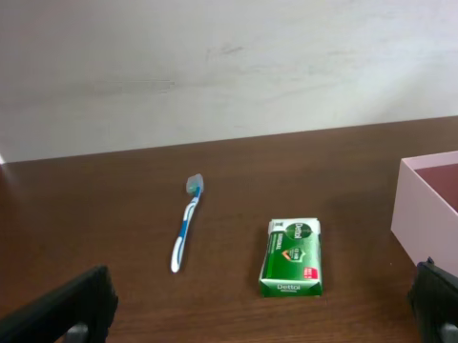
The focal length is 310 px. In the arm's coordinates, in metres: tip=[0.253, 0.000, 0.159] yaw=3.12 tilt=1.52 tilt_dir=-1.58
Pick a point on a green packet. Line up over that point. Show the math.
Green packet: pixel (290, 272)
Where the gripper would land: below the picture
Error right in the picture ≈ 0.009 m
Error up in the picture ≈ 0.134 m
Picture right, in the arm's axes = (cos(yaw), sin(yaw)) = (cos(3.12), sin(3.12)) = (-1.000, 0.022)
Picture up, in the arm's axes = (-sin(yaw), cos(yaw)) = (-0.022, -1.000)
Move = error right · picture right + error up · picture up = 0.009 · (-1.000, 0.022) + 0.134 · (-0.022, -1.000) = (-0.012, -0.134) m
New position = tip + move = (0.253, 0.000) + (-0.012, -0.134) = (0.241, -0.134) m
Length of the move = √((-0.012)² + (-0.134)²) = 0.135 m
Lined up to begin with (within 0.02 m)? 0.135 ≥ 0.02, so no
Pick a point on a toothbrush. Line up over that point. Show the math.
Toothbrush: pixel (195, 184)
Where the gripper would land: below the picture
Error right in the picture ≈ -0.123 m
Error up in the picture ≈ 0.331 m
Picture right, in the arm's axes = (cos(yaw), sin(yaw)) = (cos(3.12), sin(3.12)) = (-1.000, 0.022)
Picture up, in the arm's axes = (-sin(yaw), cos(yaw)) = (-0.022, -1.000)
Move = error right · picture right + error up · picture up = -0.123 · (-1.000, 0.022) + 0.331 · (-0.022, -1.000) = (0.116, -0.334) m
New position = tip + move = (0.253, 0.000) + (0.116, -0.334) = (0.369, -0.334) m
Length of the move = √(0.116² + (-0.334)²) = 0.354 m
Lined up to begin with (within 0.02 m)? 0.354 ≥ 0.02, so no
